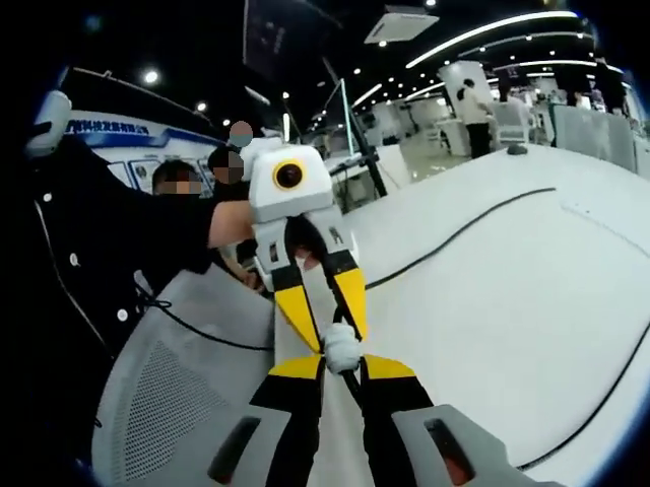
Guess how far the spot at [170, 326] is from the lens. Answer in mm. Roughly is fine. Answer in JSON.
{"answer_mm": 195}
How far is the spot at [205, 112] from where the picture was taken, in mm? Roughly is fine. Answer in JSON.
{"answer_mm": 2580}
Give the depth of the spot at [416, 88] relative to the camera. Answer in mm. Roughly is fine. Answer in JSON.
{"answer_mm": 3604}
Camera-wise, the spot at [212, 224] or the spot at [469, 299], which is closer? Answer in JSON.
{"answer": "spot at [469, 299]"}
how far the spot at [170, 326] from the spot at [318, 311]
Answer in mm. Roughly is fine. Answer in JSON.
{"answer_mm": 213}
the depth at the spot at [259, 73], in mm? Roughly is fine. Answer in JSON.
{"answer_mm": 2266}
Find the distance between the spot at [318, 311] and the camera. Answer in mm. Roughly is fine. Answer in JSON.
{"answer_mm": 314}
what is distance between the spot at [212, 224] and the spot at [259, 73]
Answer in mm. Roughly is fine. Answer in JSON.
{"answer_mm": 3426}
